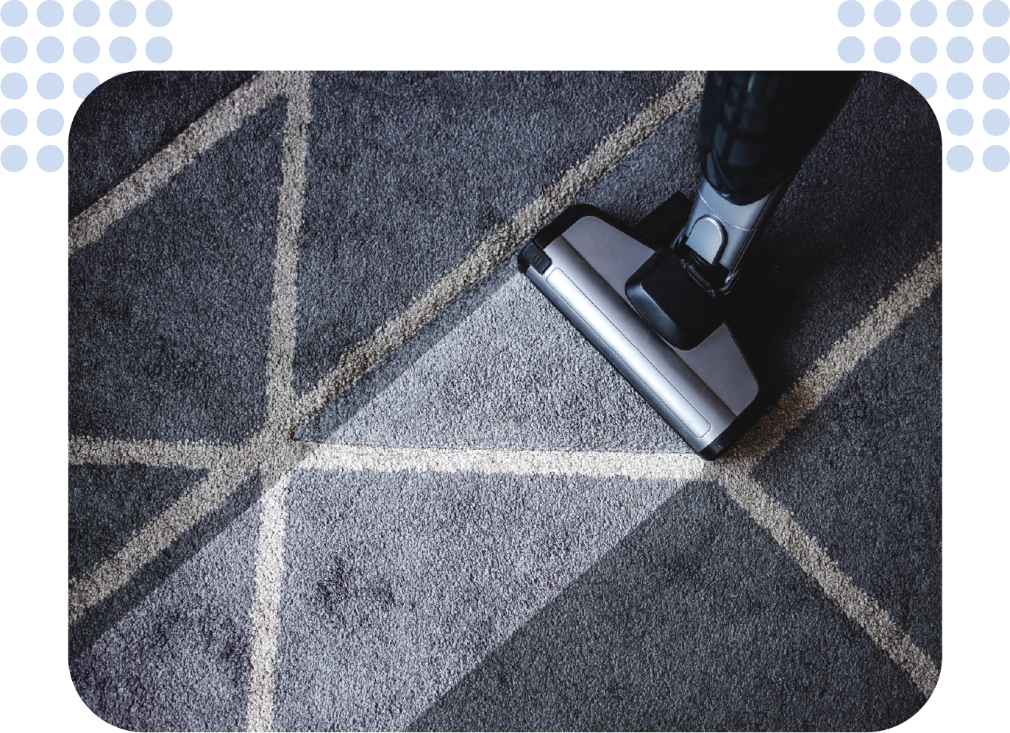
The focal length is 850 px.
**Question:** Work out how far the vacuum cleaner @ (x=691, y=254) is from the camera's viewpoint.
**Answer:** Approximately 71.4 centimeters.

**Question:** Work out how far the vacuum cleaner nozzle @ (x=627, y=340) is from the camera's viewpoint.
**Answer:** Approximately 74.5 centimeters.

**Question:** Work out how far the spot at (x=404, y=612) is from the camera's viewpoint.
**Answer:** Approximately 76.9 centimeters.

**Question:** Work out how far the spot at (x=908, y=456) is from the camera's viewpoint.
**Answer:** Approximately 77.7 centimeters.

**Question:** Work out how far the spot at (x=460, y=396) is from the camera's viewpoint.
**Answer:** Approximately 78.2 centimeters.

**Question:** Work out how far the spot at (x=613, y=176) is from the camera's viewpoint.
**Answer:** Approximately 80.4 centimeters.

